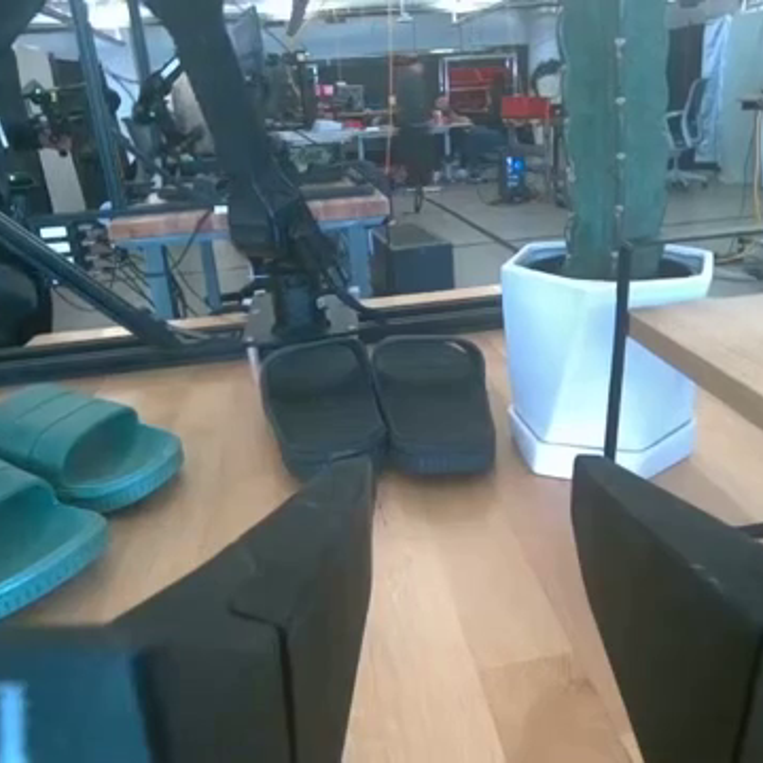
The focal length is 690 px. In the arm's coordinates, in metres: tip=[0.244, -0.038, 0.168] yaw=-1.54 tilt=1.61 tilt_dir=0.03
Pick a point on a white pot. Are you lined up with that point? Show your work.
White pot: at (556, 308)
Spot straight below the gripper: (495, 703)
Offset right in the picture ~ 0.069 m
Offset up in the picture ~ 0.319 m
Picture right, in the arm's axes = (cos(yaw), sin(yaw)) = (cos(-1.54), sin(-1.54)) = (0.031, -1.000)
Picture up, in the arm's axes = (-sin(yaw), cos(yaw)) = (1.000, 0.031)
Move = offset right * picture right + offset up * picture up = 0.069 * (0.031, -1.000) + 0.319 * (1.000, 0.031) = (0.321, -0.059) m
Target = tip + move = (0.244, -0.038) + (0.321, -0.059) = (0.565, -0.097) m
Length of the move = sqrt(0.321**2 + (-0.059)**2) = 0.326 m
Lined up (within 0.02 m)? 0.326 >= 0.02, so no
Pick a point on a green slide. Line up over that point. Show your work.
Green slide: at (66, 435)
Spot straight below the gripper: (495, 703)
Offset right in the picture ~ -0.255 m
Offset up in the picture ~ 0.325 m
Picture right, in the arm's axes = (cos(yaw), sin(yaw)) = (cos(-1.54), sin(-1.54)) = (0.031, -1.000)
Picture up, in the arm's axes = (-sin(yaw), cos(yaw)) = (1.000, 0.031)
Move = offset right * picture right + offset up * picture up = -0.255 * (0.031, -1.000) + 0.325 * (1.000, 0.031) = (0.317, 0.265) m
Target = tip + move = (0.244, -0.038) + (0.317, 0.265) = (0.561, 0.227) m
Length of the move = sqrt(0.317**2 + 0.265**2) = 0.413 m
Lined up already (within 0.02 m)? 0.413 >= 0.02, so no
